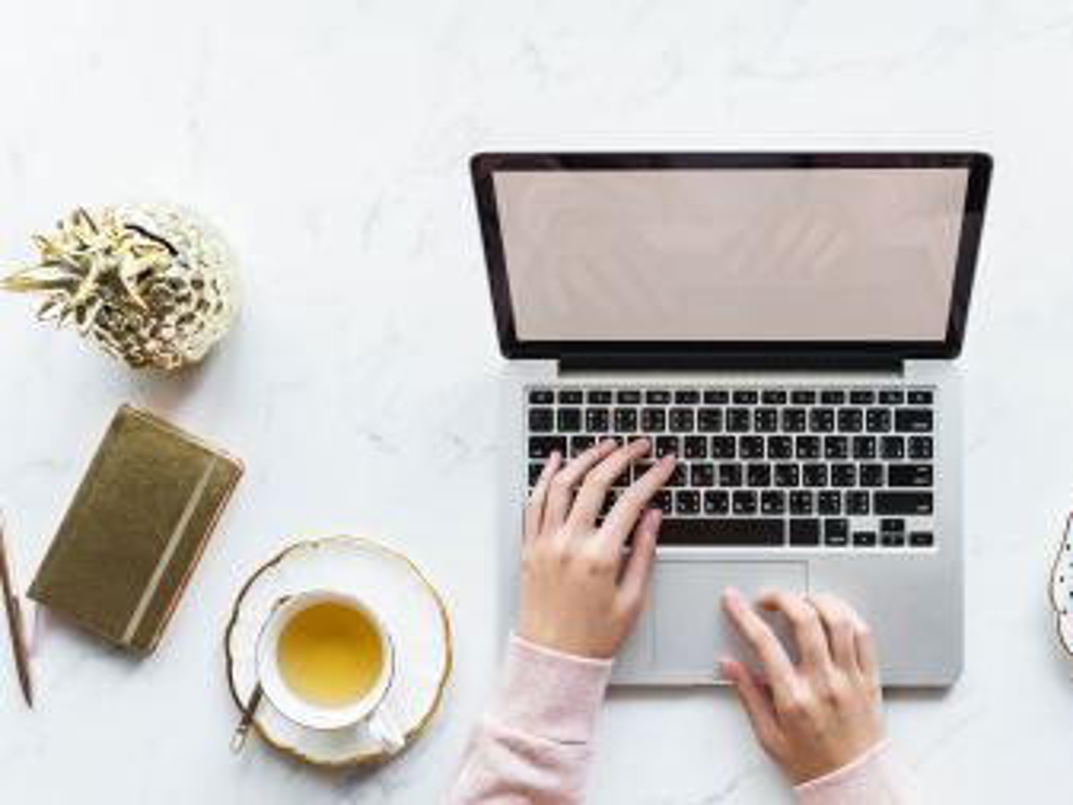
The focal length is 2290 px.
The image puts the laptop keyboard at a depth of 1.52 m.
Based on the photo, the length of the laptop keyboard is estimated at 0.27 m.
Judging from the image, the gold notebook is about 0.15 m long.
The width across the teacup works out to 0.09 m.
